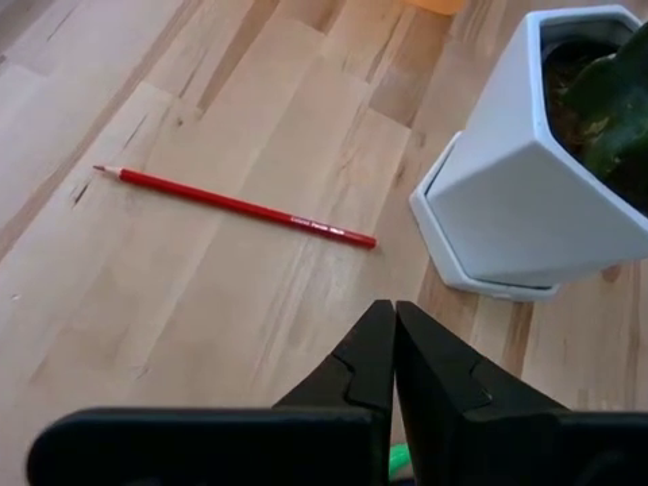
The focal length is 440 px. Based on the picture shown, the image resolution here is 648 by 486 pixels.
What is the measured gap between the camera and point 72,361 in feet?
0.749

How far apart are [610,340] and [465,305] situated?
0.128 meters

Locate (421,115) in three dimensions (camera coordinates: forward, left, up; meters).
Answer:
(0.341, -0.078, 0.101)

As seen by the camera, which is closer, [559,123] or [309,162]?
[559,123]

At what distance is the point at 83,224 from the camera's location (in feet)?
0.827

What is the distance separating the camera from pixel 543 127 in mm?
175

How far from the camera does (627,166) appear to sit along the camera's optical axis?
19.2 centimetres

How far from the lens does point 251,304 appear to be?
259 millimetres

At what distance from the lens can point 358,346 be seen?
78 millimetres

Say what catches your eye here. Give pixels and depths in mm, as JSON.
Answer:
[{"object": "red pencil", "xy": [235, 204], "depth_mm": 275}]

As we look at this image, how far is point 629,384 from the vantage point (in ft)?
1.002

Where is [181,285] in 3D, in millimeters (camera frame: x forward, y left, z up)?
(254, 80, -24)

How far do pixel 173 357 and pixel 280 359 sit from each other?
5.7 cm

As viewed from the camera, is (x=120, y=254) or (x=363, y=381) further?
(x=120, y=254)

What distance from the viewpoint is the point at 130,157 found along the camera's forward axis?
0.892 feet

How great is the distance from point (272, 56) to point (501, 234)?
209 millimetres

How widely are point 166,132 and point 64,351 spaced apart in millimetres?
138

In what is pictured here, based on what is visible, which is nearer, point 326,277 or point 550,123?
point 550,123
